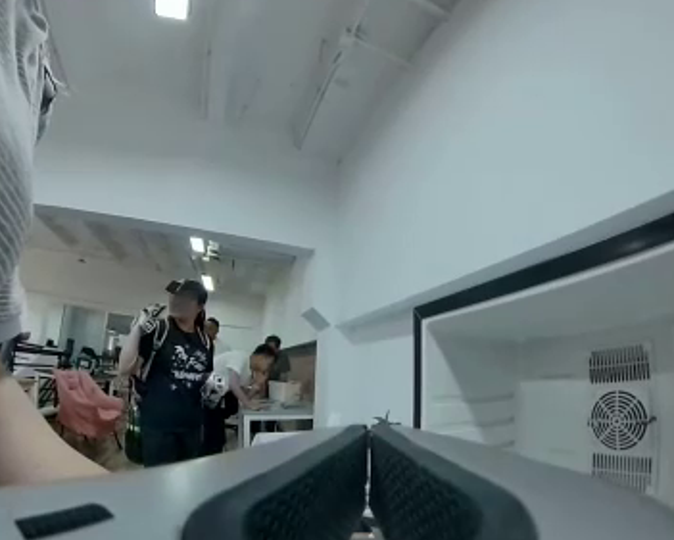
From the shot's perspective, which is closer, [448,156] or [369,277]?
[448,156]

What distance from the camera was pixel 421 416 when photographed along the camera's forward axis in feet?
1.200

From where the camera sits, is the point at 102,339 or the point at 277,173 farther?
the point at 102,339

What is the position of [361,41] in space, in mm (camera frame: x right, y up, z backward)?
(120, 1376, -1507)

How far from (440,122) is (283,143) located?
1.606m

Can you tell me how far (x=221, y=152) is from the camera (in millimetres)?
2247

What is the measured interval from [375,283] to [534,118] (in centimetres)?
113.4

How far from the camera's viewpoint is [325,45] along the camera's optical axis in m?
1.737

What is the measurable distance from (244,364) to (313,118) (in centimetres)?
211.9

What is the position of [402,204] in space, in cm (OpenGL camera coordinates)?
(34.7, 35.4, -152.1)

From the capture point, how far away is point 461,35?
46.91 inches

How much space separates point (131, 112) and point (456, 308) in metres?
2.827

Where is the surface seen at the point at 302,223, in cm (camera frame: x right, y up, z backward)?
(-28.0, 37.2, -234.5)

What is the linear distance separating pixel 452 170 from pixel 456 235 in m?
0.307

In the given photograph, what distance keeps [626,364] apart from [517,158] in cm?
80.3

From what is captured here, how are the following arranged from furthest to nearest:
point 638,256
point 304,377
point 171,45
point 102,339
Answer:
point 102,339 > point 304,377 > point 171,45 > point 638,256

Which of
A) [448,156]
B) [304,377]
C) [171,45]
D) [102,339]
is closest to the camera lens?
[448,156]

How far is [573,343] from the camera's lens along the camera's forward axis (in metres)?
0.349

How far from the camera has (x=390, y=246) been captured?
155.5 centimetres

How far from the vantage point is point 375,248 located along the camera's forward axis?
5.650ft

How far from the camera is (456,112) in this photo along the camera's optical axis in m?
1.190

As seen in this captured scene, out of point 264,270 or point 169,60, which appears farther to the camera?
point 264,270

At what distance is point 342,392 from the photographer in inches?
76.62
